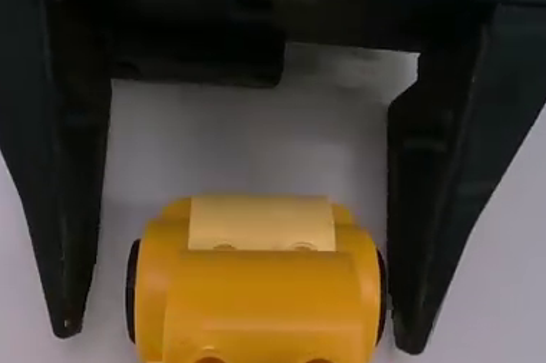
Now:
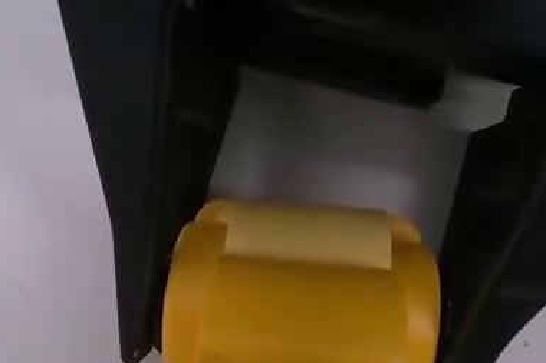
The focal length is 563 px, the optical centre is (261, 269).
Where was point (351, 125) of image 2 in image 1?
[243, 133]
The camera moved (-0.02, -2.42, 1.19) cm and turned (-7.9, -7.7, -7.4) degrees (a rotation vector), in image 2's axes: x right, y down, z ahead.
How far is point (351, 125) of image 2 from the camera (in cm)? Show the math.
Match in image 1: (243, 133)
Lens distortion: small
Corrected for the turn = (243, 133) rotated by (7.9, 7.7, 7.4) degrees = (344, 50)
Shift in y = 50 - 125 = -75 px
Pixels from centre = 50 - 269 = -219 px
Depth = (focal length * move down - pixels from centre * move ahead) / shift = (563 * (-2.42) - (-219) * 1.19) / (-75) = (-1362.46 - (-260.61)) / (-75) = -1101.85 / (-75) = 14.7 cm
